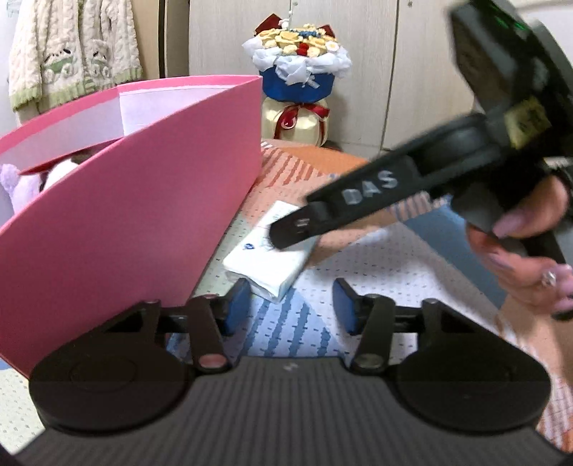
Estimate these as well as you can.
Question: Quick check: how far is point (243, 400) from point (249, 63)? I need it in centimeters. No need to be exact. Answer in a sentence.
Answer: From point (243, 400) to point (249, 63) it is 94 cm.

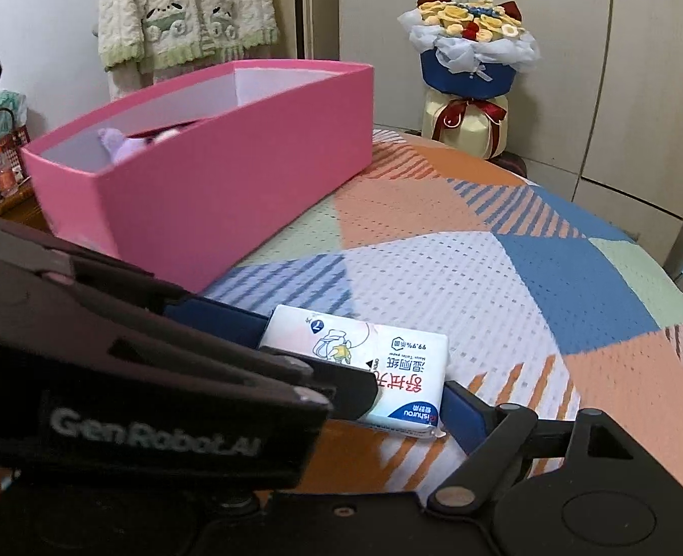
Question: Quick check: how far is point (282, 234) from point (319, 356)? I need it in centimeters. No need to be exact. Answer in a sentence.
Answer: From point (282, 234) to point (319, 356) it is 18 cm.

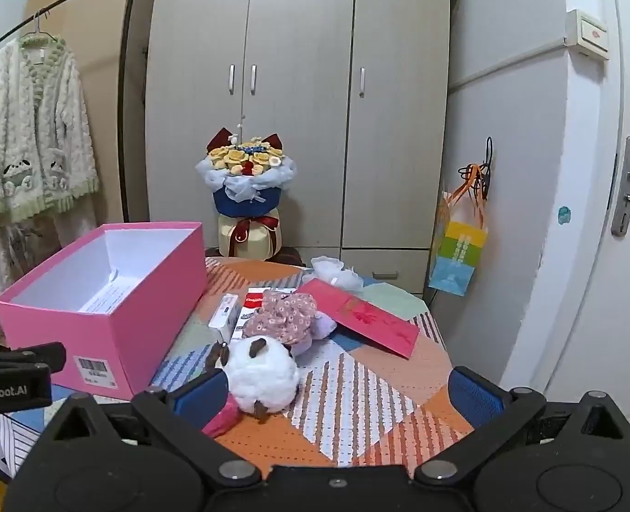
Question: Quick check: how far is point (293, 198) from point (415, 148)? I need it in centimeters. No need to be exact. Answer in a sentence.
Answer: From point (293, 198) to point (415, 148) it is 46 cm.

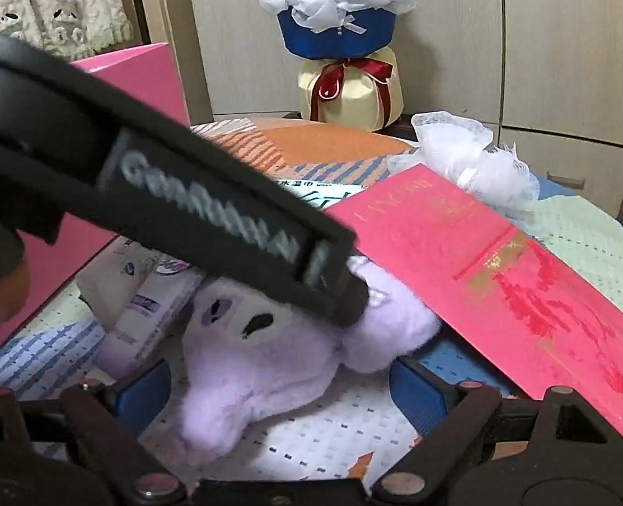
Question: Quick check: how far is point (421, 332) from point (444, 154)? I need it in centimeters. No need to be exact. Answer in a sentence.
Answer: From point (421, 332) to point (444, 154) it is 12 cm.

